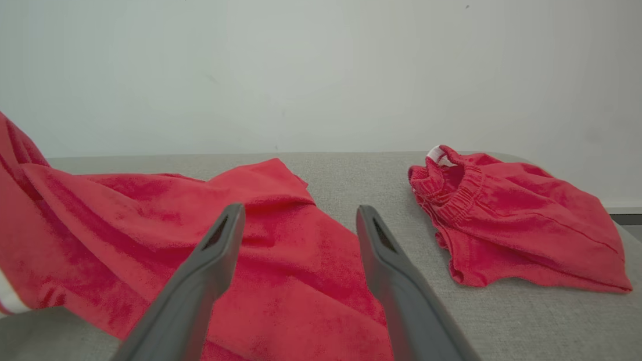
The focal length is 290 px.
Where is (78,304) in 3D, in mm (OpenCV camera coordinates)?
(-169, 87, 180)

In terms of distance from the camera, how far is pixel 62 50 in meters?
0.639

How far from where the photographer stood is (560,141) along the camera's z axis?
2.224 ft

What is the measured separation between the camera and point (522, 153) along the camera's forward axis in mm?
693

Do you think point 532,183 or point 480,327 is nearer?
point 480,327

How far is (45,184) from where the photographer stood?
0.199 meters

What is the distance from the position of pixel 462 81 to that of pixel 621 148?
0.428 metres

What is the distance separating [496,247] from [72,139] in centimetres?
98.4

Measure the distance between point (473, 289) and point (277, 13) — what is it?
0.600 meters

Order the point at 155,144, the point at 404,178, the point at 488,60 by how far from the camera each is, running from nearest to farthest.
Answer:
1. the point at 404,178
2. the point at 488,60
3. the point at 155,144

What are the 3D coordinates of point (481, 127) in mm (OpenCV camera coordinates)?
(361, -119, 669)

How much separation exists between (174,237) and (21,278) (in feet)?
0.326

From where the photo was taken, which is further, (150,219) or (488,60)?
(488,60)

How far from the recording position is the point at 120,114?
2.296 ft

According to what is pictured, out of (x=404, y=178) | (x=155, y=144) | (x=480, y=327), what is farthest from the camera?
(x=155, y=144)

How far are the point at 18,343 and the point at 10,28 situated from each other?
81.9 centimetres

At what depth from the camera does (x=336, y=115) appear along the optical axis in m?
0.673

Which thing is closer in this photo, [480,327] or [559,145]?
[480,327]

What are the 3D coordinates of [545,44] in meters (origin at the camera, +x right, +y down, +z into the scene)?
(0.442, -0.269, 0.587)

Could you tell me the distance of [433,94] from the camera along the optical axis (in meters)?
0.641

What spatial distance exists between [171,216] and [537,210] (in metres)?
0.301

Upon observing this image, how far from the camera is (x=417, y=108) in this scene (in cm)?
65.7

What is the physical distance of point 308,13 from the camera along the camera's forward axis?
58.7cm
